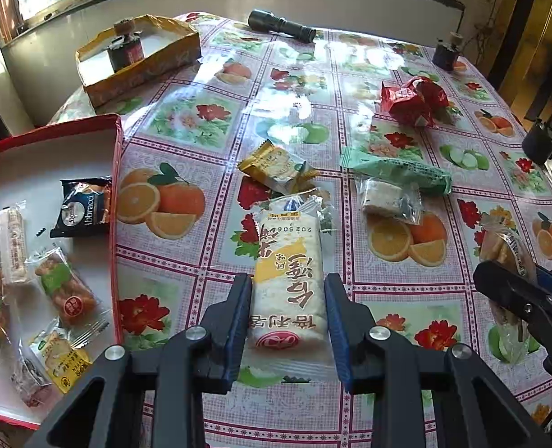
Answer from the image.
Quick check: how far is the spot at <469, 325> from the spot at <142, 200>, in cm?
32.6cm.

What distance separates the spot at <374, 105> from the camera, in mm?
366mm.

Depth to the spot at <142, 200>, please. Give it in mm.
241mm.

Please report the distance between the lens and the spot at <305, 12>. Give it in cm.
97.3cm.

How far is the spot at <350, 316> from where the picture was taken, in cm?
8.8cm.

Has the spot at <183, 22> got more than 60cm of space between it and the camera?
No.

